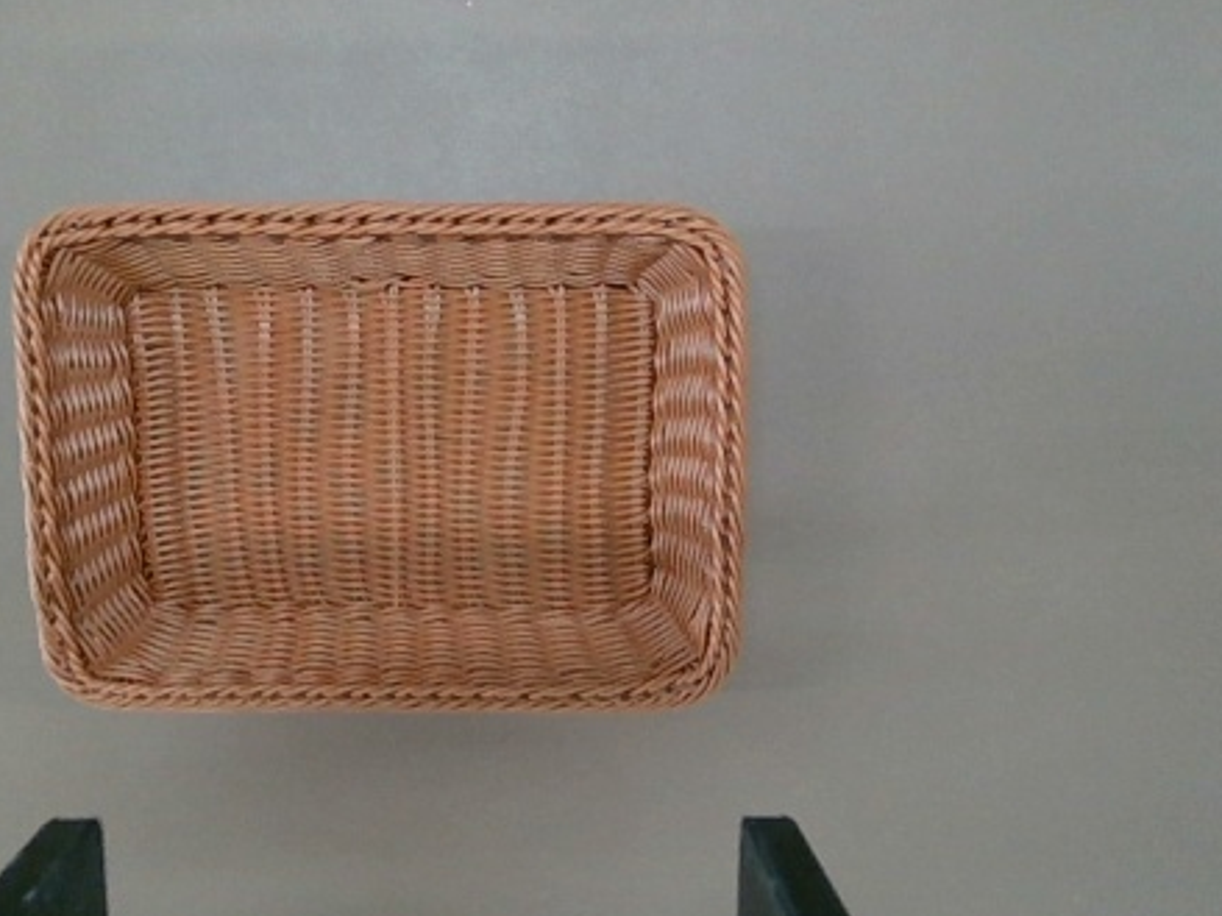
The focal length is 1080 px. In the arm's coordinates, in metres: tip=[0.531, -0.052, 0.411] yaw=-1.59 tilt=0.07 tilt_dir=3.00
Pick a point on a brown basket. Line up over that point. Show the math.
Brown basket: pixel (382, 458)
Spot straight below the gripper: (480, 429)
Offset right in the picture ≈ -0.052 m
Offset up in the picture ≈ -0.014 m
Picture right, in the arm's axes = (cos(yaw), sin(yaw)) = (cos(-1.59), sin(-1.59)) = (-0.019, -1.000)
Picture up, in the arm's axes = (-sin(yaw), cos(yaw)) = (1.000, -0.019)
Move = offset right * picture right + offset up * picture up = -0.052 * (-0.019, -1.000) + (-0.014) * (1.000, -0.019) = (-0.013, 0.052) m
Goal = tip + move = (0.531, -0.052) + (-0.013, 0.052) = (0.518, 0.000) m
Distance to move = sqrt((-0.013)^2 + 0.052^2) = 0.054 m
Already lined up (within 0.02 m)? 0.054 >= 0.02, so no
